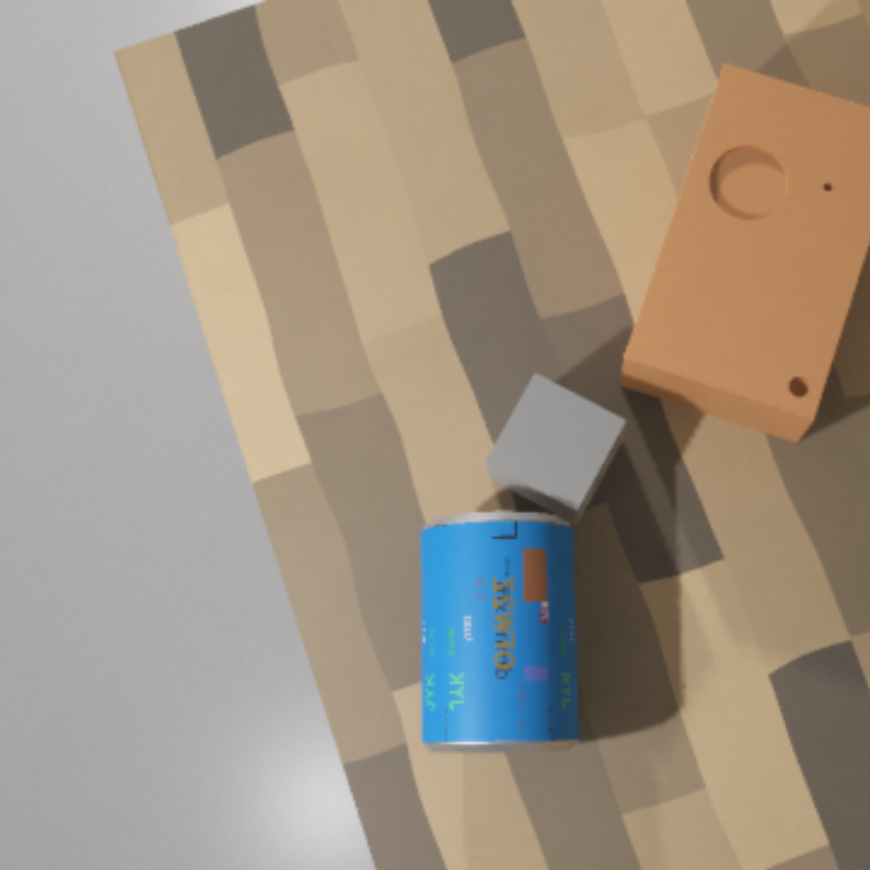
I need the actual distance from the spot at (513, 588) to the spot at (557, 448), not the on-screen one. 7.6 cm
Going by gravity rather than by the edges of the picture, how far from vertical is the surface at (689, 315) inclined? 90 deg
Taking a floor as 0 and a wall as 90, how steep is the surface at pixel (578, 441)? 0 deg
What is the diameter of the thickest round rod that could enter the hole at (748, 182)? 3.8 cm
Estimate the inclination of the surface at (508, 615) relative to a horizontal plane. 10 deg
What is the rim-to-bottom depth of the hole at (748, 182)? 0.4 cm
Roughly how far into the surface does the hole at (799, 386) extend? 0.8 cm
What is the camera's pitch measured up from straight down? 12 deg
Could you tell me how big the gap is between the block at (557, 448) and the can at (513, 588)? 0.5 cm
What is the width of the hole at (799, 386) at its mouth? 1.0 cm
